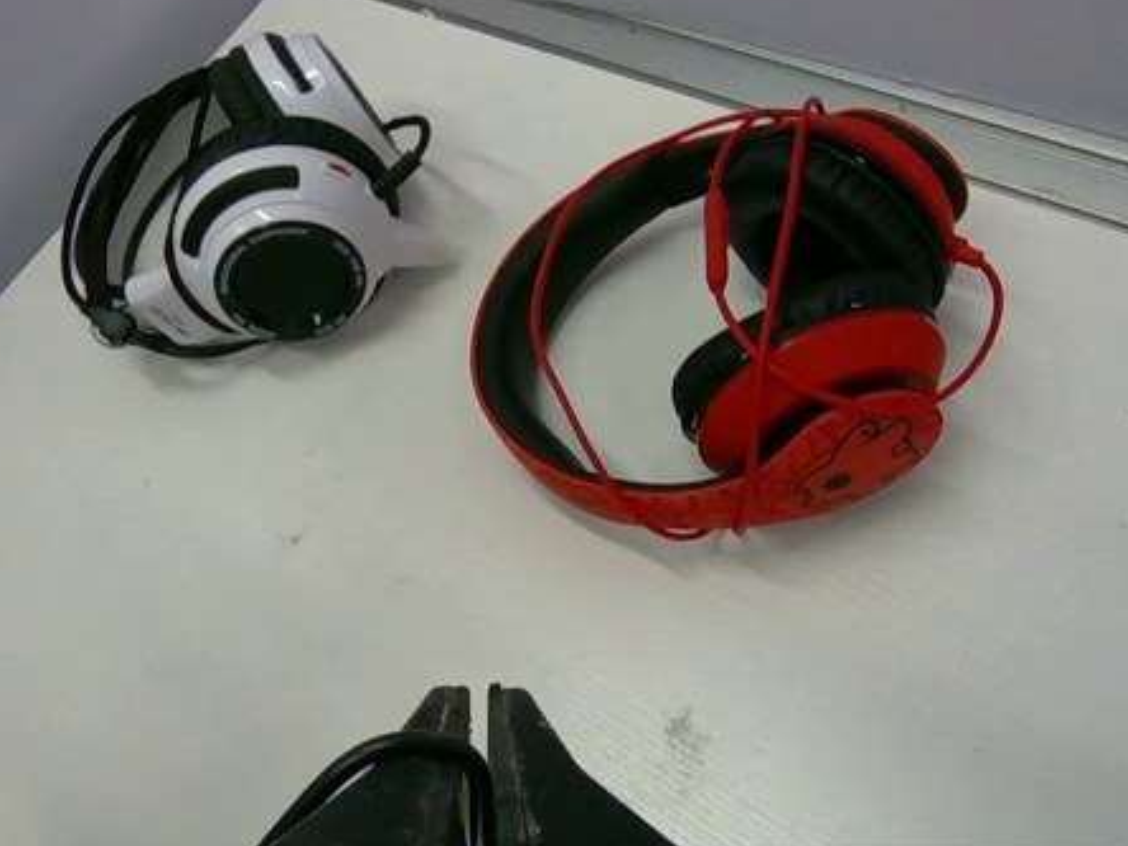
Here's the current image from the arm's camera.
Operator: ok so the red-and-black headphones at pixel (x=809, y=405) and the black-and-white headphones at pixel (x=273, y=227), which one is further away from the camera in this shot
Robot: black-and-white headphones
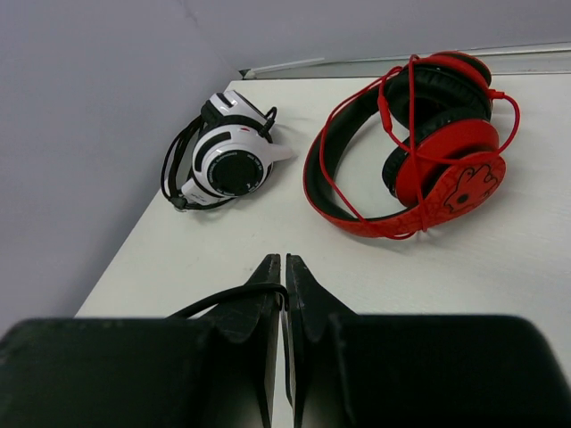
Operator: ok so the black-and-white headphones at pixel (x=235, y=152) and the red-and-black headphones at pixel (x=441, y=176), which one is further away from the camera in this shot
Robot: black-and-white headphones
